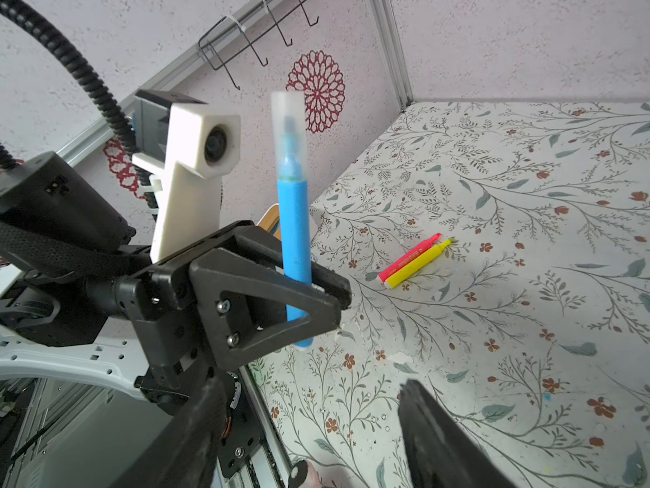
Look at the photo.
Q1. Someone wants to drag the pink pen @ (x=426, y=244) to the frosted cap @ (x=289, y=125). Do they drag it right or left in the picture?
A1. left

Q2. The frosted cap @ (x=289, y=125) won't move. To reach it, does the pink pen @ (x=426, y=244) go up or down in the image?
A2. up

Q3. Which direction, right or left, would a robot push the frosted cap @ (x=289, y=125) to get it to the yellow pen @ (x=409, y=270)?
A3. right

